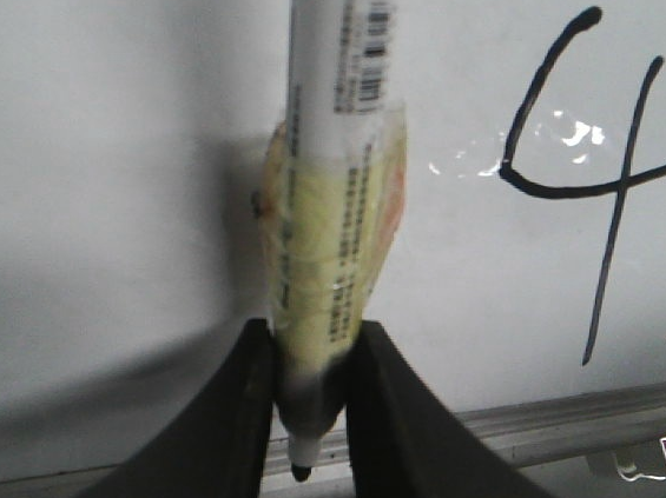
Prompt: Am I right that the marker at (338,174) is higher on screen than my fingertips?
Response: Yes.

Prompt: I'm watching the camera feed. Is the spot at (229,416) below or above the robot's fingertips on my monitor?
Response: Below.

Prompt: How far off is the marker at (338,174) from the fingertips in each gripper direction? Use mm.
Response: Right by 4 mm, up by 44 mm, back by 13 mm.

